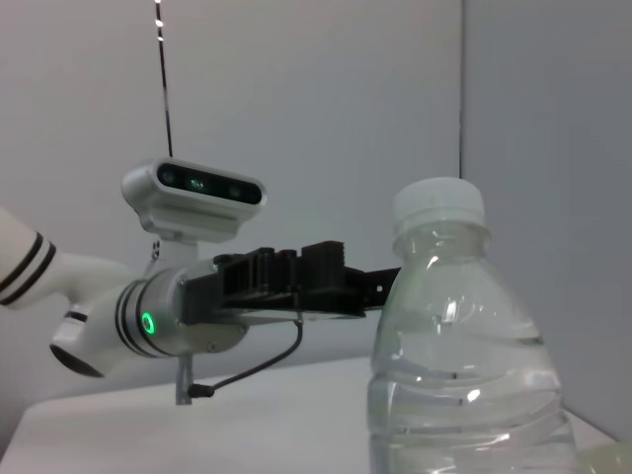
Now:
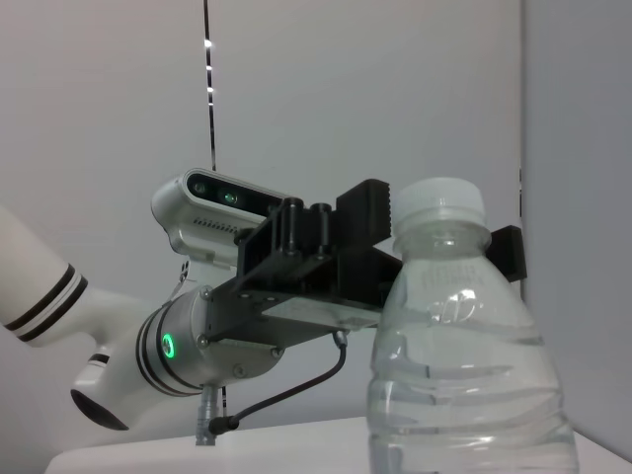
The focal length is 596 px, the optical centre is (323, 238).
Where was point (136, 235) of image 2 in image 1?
[99, 196]
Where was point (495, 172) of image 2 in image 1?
[442, 133]
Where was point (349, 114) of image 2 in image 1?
[304, 77]
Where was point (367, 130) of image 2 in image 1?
[322, 93]
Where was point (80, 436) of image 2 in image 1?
[53, 387]
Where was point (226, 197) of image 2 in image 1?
[192, 182]
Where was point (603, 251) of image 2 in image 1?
[535, 211]
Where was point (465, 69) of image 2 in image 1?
[416, 34]
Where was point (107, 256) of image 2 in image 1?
[70, 217]
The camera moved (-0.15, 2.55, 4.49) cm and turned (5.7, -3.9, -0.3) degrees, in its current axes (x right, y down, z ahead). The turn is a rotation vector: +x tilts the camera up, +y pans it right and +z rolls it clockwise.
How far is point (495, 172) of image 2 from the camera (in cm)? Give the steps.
Match in image 1: (442, 133)
Lens distortion: small
Corrected for the turn = (442, 133) rotated by (-5.7, 3.9, 0.3) degrees = (483, 193)
Shift in y = 193 - 172 = 21 px
Pixels from centre = 193 - 238 = -45 px
Depth = (focal length · move down - pixels from centre · move ahead) / shift = (596 · 2.55 - (-45) · 4.49) / 21 = (1519.8 - (-202.05)) / 21 = 1721.85 / 21 = 82.0 cm
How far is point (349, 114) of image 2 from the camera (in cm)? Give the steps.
Match in image 1: (304, 77)
Lens distortion: small
Corrected for the turn = (304, 77) rotated by (-5.7, 3.9, 0.3) degrees = (345, 139)
Shift in y = 139 - 114 = 25 px
Pixels from centre = 139 - 238 = -99 px
Depth = (focal length · move down - pixels from centre · move ahead) / shift = (596 · 2.55 - (-99) · 4.49) / 25 = (1519.8 - (-444.51)) / 25 = 1964.31 / 25 = 78.6 cm
